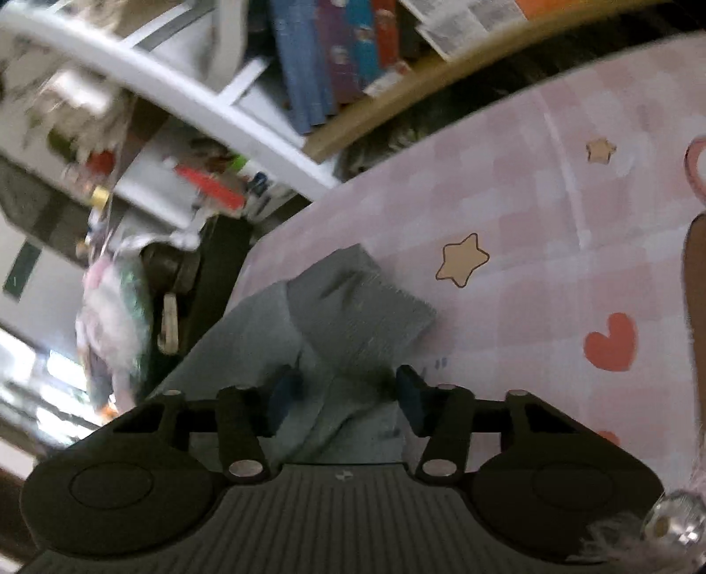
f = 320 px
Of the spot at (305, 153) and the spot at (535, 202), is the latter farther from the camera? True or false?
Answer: false
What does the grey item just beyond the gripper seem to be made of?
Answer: It seems to be made of soft fabric.
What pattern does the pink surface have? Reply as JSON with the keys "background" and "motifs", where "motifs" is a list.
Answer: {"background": "pink and white checks", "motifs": ["stars", "hearts"]}
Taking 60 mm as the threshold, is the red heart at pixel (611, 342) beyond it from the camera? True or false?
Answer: true
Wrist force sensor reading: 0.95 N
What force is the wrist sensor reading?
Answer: 0.95 N
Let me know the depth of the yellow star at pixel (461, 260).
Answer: 183 mm
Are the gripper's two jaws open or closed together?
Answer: Open, with a gap between them
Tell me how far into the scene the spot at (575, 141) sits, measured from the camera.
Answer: 145 mm
